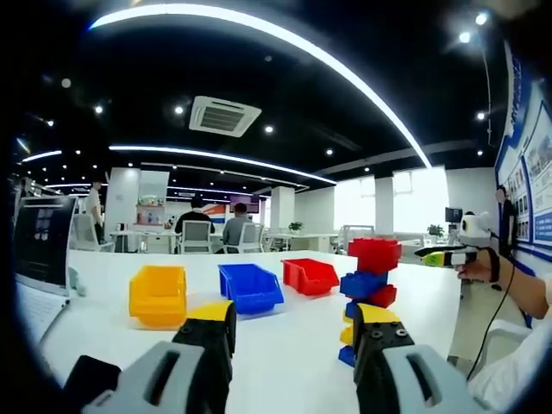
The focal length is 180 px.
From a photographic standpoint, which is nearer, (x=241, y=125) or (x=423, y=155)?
(x=241, y=125)

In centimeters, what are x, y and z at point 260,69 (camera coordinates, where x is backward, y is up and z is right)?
(-160.6, 184.4, -33.2)

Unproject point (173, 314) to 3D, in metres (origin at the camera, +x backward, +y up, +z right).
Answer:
(-0.251, -0.167, -0.207)

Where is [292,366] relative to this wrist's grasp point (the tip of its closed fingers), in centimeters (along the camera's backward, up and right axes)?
(-6.5, -14.5, 0.9)

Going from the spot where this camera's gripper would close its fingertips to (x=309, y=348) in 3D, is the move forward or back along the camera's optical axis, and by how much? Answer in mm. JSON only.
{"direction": "forward", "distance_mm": 112}

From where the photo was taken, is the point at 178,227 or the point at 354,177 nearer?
the point at 178,227

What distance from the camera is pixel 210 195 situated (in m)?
5.213

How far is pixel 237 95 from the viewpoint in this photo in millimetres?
2080

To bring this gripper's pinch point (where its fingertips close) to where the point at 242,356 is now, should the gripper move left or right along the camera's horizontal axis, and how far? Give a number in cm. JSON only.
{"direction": "left", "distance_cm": 6.3}

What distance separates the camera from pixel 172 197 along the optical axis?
15.397 ft

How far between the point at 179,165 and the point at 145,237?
2.626m

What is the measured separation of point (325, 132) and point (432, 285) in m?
3.416

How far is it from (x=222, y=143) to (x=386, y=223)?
4.492 meters

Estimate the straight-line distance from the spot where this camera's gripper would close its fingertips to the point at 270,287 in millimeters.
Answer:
315

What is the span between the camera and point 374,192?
186.06 inches

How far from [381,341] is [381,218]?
507.7 centimetres

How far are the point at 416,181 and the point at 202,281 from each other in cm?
506.0

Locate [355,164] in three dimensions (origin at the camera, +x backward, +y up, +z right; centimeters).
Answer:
(-446.9, 154.7, 179.9)

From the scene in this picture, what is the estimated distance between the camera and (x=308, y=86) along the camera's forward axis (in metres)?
1.971

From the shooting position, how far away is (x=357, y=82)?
4.869 ft

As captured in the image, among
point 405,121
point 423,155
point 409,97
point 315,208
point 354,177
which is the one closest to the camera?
point 409,97

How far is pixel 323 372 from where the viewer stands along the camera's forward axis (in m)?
0.177

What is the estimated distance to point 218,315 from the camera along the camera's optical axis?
0.277ft

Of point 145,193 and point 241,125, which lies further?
point 145,193

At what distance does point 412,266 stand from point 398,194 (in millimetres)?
4253

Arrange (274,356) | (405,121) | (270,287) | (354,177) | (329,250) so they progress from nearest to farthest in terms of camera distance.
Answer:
(274,356)
(270,287)
(405,121)
(329,250)
(354,177)

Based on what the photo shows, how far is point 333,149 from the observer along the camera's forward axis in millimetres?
3961
